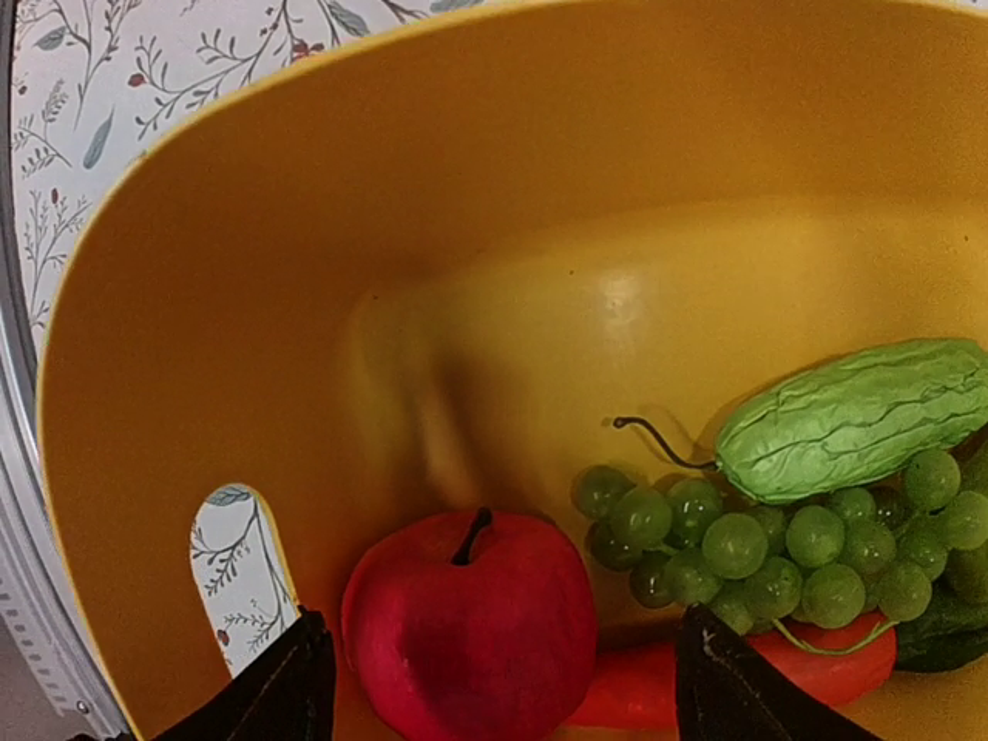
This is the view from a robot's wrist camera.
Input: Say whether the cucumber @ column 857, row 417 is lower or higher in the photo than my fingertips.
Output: The cucumber @ column 857, row 417 is higher in the photo.
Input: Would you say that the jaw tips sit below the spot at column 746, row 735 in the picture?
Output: No.
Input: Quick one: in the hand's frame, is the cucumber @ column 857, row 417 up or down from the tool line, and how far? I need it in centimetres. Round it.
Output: It's 2cm up in the gripper's frame.
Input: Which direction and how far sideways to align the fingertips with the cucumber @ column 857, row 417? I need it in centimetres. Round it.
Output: Looks like 10cm right.
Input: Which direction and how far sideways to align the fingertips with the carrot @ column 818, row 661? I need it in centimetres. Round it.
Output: Looks like 11cm right.
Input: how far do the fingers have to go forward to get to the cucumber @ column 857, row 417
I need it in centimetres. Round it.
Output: Close to 4cm.
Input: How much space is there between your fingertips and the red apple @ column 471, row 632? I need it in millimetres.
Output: 22mm.
